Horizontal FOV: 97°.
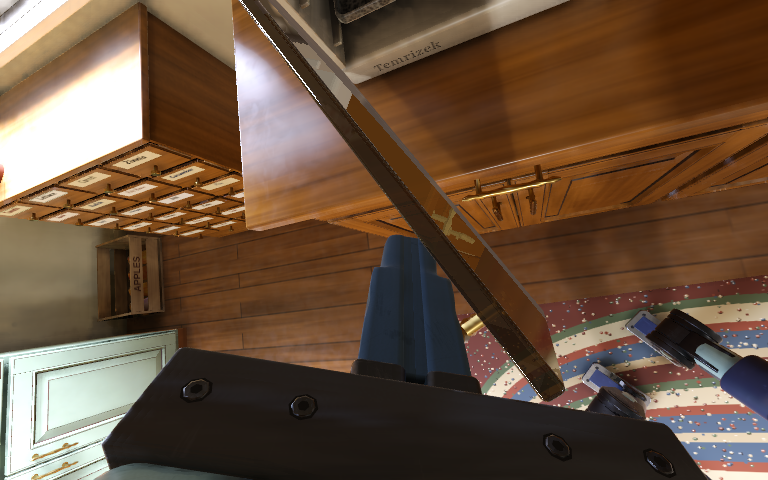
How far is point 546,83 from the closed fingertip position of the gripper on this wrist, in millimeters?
307

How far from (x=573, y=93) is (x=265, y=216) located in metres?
0.400

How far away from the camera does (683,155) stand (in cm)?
53.2

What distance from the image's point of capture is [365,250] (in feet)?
4.524

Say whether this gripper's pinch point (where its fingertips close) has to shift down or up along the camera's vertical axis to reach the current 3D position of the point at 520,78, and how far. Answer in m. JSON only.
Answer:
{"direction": "up", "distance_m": 0.181}

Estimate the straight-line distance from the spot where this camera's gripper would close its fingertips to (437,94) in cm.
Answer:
30.9

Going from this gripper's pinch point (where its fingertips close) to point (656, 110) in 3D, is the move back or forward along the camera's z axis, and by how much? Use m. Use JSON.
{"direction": "forward", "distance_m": 0.160}

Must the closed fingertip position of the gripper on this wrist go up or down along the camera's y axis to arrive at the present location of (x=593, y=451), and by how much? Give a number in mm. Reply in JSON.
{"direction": "down", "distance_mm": 25}

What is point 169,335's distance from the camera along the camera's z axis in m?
1.558

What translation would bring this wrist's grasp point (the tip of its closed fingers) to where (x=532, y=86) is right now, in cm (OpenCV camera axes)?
(14.5, -17.1, 20.5)

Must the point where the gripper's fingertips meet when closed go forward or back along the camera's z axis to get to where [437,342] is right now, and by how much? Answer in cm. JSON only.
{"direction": "back", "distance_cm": 6.3}

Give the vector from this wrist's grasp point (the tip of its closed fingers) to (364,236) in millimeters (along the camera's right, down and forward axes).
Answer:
(-88, -25, 1234)

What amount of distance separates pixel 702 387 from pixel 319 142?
3.886ft

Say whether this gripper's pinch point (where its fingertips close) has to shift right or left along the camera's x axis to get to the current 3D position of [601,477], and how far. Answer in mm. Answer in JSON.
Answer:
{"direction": "right", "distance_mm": 25}

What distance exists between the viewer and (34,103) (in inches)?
33.77

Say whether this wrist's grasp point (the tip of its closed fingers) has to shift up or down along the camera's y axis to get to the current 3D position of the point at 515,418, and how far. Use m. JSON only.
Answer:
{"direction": "down", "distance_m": 0.021}

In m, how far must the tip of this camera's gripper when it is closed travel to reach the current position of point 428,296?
0.046

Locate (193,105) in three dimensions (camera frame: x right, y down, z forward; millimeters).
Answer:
(-449, -317, 811)

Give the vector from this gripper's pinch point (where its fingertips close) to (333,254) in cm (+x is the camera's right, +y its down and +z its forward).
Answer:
(-22.0, 5.0, 128.4)

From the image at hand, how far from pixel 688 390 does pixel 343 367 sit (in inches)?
42.84
